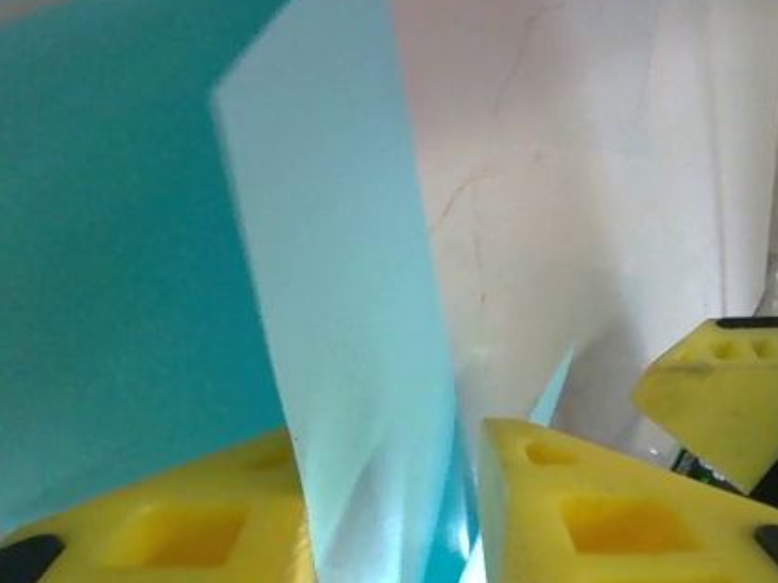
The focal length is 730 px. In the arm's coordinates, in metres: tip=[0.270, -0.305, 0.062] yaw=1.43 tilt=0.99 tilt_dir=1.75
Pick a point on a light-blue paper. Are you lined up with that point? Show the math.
Light-blue paper: at (120, 230)
Going straight down, the gripper lands at: (179, 373)
Error right in the image ≈ -0.009 m
Error up in the image ≈ 0.026 m
Image right, in the arm's axes = (cos(yaw), sin(yaw)) = (cos(1.43), sin(1.43)) = (0.140, 0.990)
Image up, in the arm's axes = (-sin(yaw), cos(yaw)) = (-0.990, 0.140)
Move = error right × image right + error up × image up = -0.009 × (0.140, 0.990) + 0.026 × (-0.990, 0.140) = (-0.027, -0.005) m
New position = tip + move = (0.270, -0.305) + (-0.027, -0.005) = (0.243, -0.310) m
Length of the move = √((-0.027)² + (-0.005)²) = 0.027 m
Lined up (within 0.02 m)? 0.027 ≥ 0.02, so no
